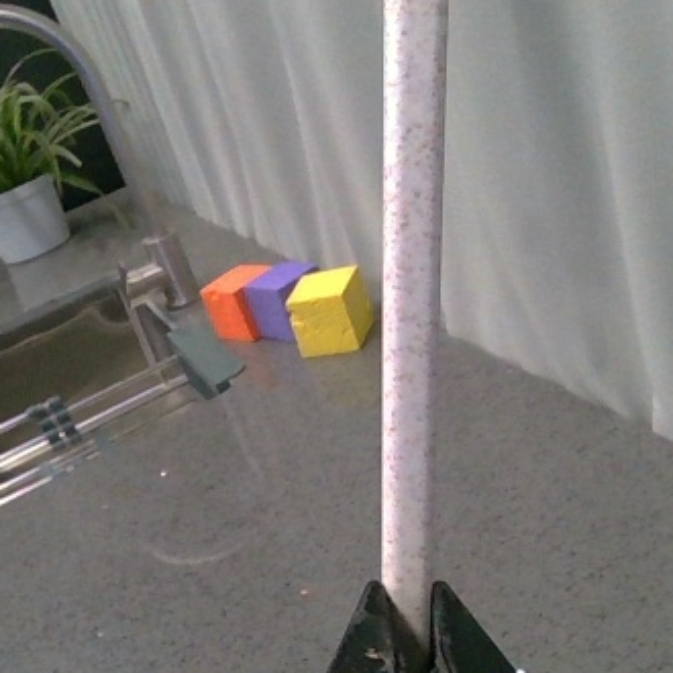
- Confirm or deny: the yellow block seen at (x=329, y=306) is wider than 5.3 cm. Write 1 for yes and 0 for no.
- 1
- Give me the range from the camera to the yellow block seen at (x=329, y=306). Round it.
- 73 cm.
